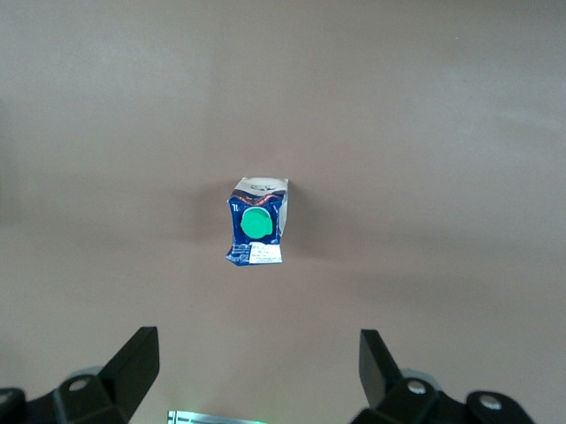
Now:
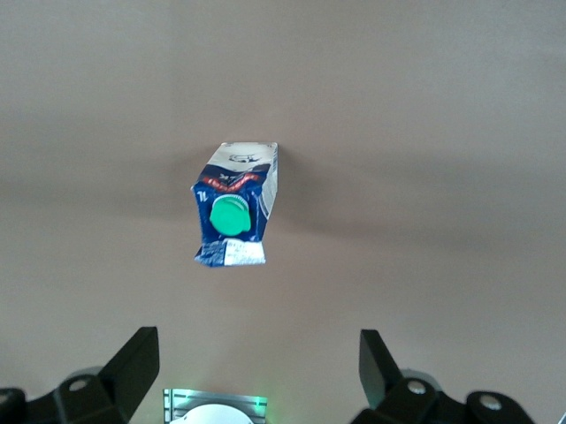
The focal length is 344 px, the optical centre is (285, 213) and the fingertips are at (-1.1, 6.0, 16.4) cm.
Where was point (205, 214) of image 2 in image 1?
[237, 221]
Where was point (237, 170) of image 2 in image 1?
[258, 195]
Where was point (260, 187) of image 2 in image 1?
[280, 202]
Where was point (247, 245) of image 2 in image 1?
[268, 247]
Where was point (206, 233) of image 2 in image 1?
[236, 236]
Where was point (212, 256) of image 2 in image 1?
[240, 256]
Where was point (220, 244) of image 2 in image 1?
[246, 247]
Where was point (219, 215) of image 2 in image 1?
[248, 222]
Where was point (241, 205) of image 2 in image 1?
[266, 214]
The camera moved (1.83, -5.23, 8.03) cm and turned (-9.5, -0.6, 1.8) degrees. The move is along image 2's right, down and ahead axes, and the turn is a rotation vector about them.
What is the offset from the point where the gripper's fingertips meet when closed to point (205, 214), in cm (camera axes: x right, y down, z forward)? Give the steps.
Match in image 1: (237, 221)
Lens distortion: small
Without the rotation = (237, 221) rotated by (9.5, 0.6, -1.8) degrees = (240, 165)
Shift in y = 165 - 214 = -49 px
Pixels from centre = 165 - 213 = -48 px
Depth = (focal length · move down - pixels from centre · move ahead) / shift = (344 · (-5.23) - (-48) · 8.03) / (-49) = (-1799.12 - (-385.44)) / (-49) = -1413.68 / (-49) = 28.9 cm
Right of the camera = (x - centre x) · depth / focal length = (205 - 285) · 28.9 / 344 = -6.7 cm
Down from the camera = (y - centre y) · depth / focal length = (214 - 213) · 28.9 / 344 = 0.1 cm
From the fingertips = (right, down, depth) - fingertips = (-6.7, 0.1, 28.9) - (-1.1, 6.0, 16.4) = (-5.6, -5.9, 12.5) cm
Between the fingers? no
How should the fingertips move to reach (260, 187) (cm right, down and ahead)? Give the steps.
Match in image 1: (280, 202)
Lens distortion: small
Without the rotation = (280, 202) rotated by (9.5, 0.6, -1.8) degrees = (282, 144)
Shift in y = 144 - 187 = -43 px
Pixels from centre = 144 - 213 = -69 px
Depth = (focal length · move down - pixels from centre · move ahead) / shift = (344 · (-5.23) - (-69) · 8.03) / (-43) = (-1799.12 - (-554.07)) / (-43) = -1245.05 / (-43) = 29.0 cm
Right of the camera = (x - centre x) · depth / focal length = (260 - 285) · 29.0 / 344 = -2.1 cm
Down from the camera = (y - centre y) · depth / focal length = (187 - 213) · 29.0 / 344 = -2.2 cm
From the fingertips = (right, down, depth) - fingertips = (-2.1, -2.2, 29.0) - (-1.1, 6.0, 16.4) = (-1.0, -8.2, 12.6) cm
Between the fingers? no
